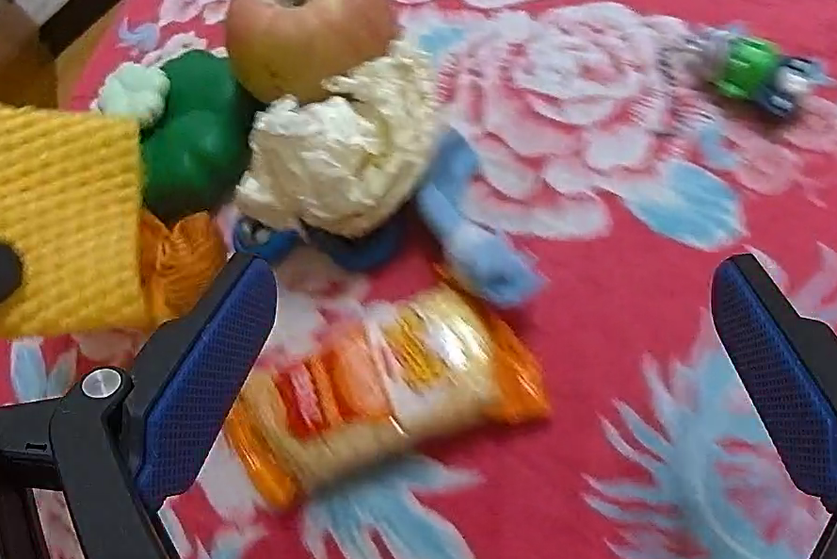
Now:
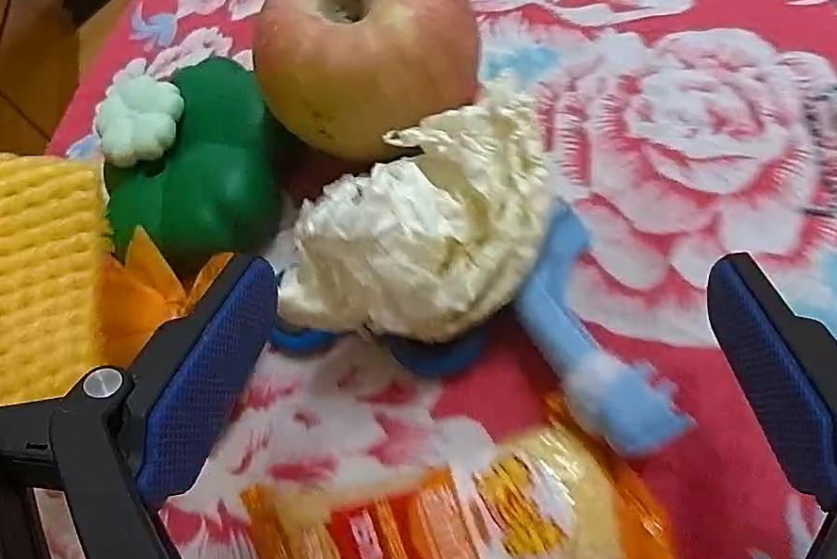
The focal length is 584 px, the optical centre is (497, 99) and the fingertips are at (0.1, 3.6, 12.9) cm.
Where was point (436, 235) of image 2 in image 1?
[352, 144]
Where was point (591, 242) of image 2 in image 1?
[482, 165]
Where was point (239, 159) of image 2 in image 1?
[215, 122]
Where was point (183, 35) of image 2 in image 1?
[165, 40]
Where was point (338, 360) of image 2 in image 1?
[291, 266]
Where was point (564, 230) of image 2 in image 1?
[459, 156]
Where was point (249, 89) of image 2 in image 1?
[222, 71]
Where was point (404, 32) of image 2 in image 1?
[335, 10]
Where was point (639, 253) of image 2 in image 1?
[519, 171]
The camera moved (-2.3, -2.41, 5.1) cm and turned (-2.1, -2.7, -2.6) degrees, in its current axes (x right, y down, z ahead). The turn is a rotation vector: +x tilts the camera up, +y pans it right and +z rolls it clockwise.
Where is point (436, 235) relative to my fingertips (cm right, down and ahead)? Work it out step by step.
Same point in image 1: (352, 144)
Lens distortion: small
Corrected for the turn = (352, 144) rotated by (2.1, 2.7, 2.6) degrees = (380, 116)
Parallax in y = 116 - 235 = -119 px
Pixels from centre = 116 - 99 = 17 px
Depth = (focal length * move down - pixels from centre * move ahead) / parallax = (584 * (-2.41) - 17 * 5.1) / (-119) = (-1407.44 - 86.7) / (-119) = -1494.14 / (-119) = 12.6 cm
Right of the camera = (x - centre x) * depth / focal length = (436 - 497) * 12.6 / 584 = -1.3 cm
Down from the camera = (y - centre y) * depth / focal length = (235 - 99) * 12.6 / 584 = 2.9 cm
Offset = (right, down, depth) - fingertips = (-1.3, 2.9, 12.6) - (0.1, 3.6, 12.9) = (-1.4, -0.7, -0.3) cm
Is that point where the fingertips would close? yes
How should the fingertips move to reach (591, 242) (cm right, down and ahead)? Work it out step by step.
Same point in image 1: (482, 165)
Lens distortion: small
Corrected for the turn = (482, 165) rotated by (2.1, 2.7, 2.6) degrees = (507, 143)
Parallax in y = 143 - 242 = -99 px
Pixels from centre = 143 - 99 = 44 px
Depth = (focal length * move down - pixels from centre * move ahead) / parallax = (584 * (-2.41) - 44 * 5.1) / (-99) = (-1407.44 - 224.4) / (-99) = -1631.84 / (-99) = 16.5 cm
Right of the camera: about 2.7 cm
Down from the camera: about 4.2 cm
Offset = (right, down, depth) - fingertips = (2.7, 4.2, 16.5) - (0.1, 3.6, 12.9) = (2.6, 0.6, 3.6) cm
Is that point where the fingertips would close? no
